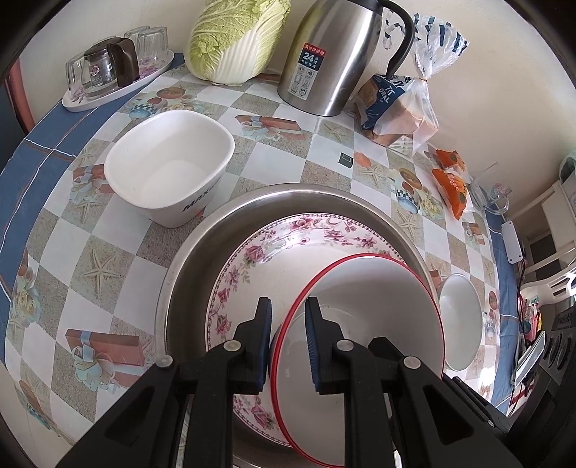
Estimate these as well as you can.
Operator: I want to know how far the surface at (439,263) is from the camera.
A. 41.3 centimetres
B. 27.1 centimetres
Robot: B
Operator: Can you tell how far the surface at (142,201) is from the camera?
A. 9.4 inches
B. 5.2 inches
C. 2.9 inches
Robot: B
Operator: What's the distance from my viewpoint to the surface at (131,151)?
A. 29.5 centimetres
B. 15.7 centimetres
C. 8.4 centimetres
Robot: B
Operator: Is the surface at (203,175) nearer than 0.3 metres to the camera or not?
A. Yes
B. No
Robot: A
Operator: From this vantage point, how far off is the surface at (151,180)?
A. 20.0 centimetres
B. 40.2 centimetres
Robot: A
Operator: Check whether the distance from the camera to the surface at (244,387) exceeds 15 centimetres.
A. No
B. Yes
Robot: A
